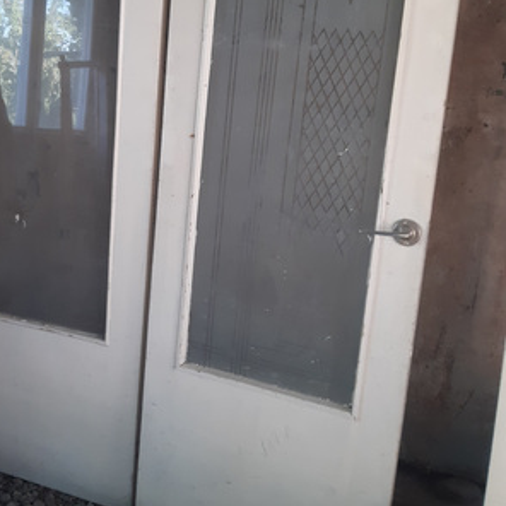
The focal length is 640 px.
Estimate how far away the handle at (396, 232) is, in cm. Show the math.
Endpoints: (359, 229), (419, 240)
True size: about 14.0 cm
Size in pixels = sqrt((419 - 359)^2 + (240 - 229)^2) = 61 px
Distance = focal length * true size / size in pixels = 640 * 14.0 / 61 = 146.9 cm
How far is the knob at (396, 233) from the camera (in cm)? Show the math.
Endpoints: (359, 229), (419, 240)
True size: about 14.0 cm
Size in pixels = sqrt((419 - 359)^2 + (240 - 229)^2) = 61 px
Distance = focal length * true size / size in pixels = 640 * 14.0 / 61 = 146.9 cm
